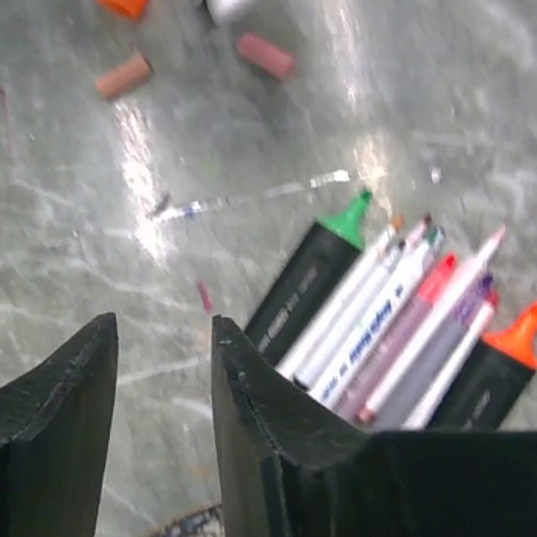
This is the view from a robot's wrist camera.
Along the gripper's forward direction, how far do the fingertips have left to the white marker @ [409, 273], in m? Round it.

Approximately 0.09 m.

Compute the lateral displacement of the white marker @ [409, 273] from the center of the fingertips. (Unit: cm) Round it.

Right: 11 cm.

